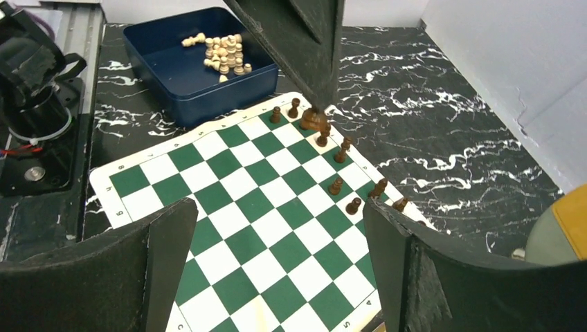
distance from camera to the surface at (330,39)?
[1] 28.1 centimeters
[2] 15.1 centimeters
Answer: [2] 15.1 centimeters
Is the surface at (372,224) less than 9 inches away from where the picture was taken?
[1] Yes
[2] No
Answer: [1] Yes
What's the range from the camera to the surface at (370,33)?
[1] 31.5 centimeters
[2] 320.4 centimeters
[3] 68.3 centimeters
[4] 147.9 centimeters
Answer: [3] 68.3 centimeters
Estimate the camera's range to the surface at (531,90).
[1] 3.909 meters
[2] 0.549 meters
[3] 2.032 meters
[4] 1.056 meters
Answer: [2] 0.549 meters
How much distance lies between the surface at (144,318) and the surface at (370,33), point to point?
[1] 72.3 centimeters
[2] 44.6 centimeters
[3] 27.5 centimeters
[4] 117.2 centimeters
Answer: [1] 72.3 centimeters
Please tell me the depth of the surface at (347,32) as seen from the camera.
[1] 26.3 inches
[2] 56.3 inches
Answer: [1] 26.3 inches
